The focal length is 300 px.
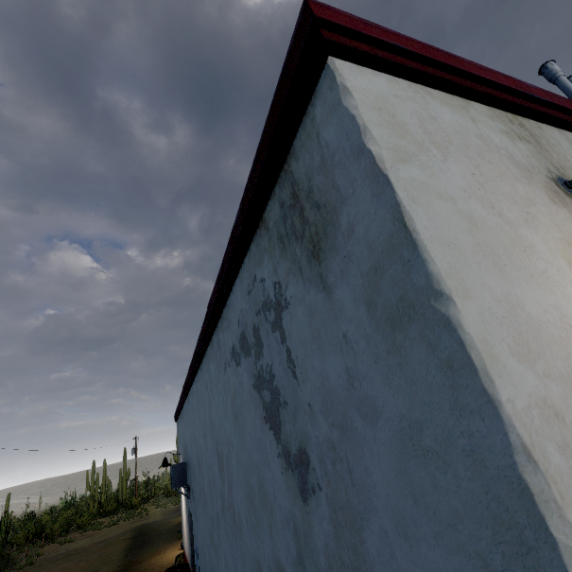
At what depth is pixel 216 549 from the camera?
4110 mm

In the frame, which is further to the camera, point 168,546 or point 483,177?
point 168,546

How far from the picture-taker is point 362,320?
113 cm

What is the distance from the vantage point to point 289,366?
175 centimetres

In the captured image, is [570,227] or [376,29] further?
[376,29]

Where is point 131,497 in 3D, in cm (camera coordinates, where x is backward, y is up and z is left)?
(-3862, -2764, 2009)

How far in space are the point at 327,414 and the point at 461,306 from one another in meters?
0.82

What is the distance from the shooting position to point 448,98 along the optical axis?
1568 millimetres

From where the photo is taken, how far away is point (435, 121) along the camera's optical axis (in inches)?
53.7

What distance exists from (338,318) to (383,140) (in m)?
0.70

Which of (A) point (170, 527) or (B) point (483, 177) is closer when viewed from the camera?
(B) point (483, 177)

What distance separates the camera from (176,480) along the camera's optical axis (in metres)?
7.55

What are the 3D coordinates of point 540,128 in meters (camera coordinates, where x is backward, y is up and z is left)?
(-1.87, 0.95, -1.53)

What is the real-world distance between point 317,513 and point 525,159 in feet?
6.63

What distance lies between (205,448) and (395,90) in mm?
5302

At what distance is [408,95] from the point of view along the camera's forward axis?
1404 mm

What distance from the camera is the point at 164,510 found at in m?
29.9

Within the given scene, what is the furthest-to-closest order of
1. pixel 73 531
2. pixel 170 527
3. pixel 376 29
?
pixel 73 531, pixel 170 527, pixel 376 29

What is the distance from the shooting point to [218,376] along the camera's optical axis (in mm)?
3723

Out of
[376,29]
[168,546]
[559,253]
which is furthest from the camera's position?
[168,546]

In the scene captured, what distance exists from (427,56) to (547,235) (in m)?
1.03

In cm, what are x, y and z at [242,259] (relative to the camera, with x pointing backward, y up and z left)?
(-257, 22, 37)

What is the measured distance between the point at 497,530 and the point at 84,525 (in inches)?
1601
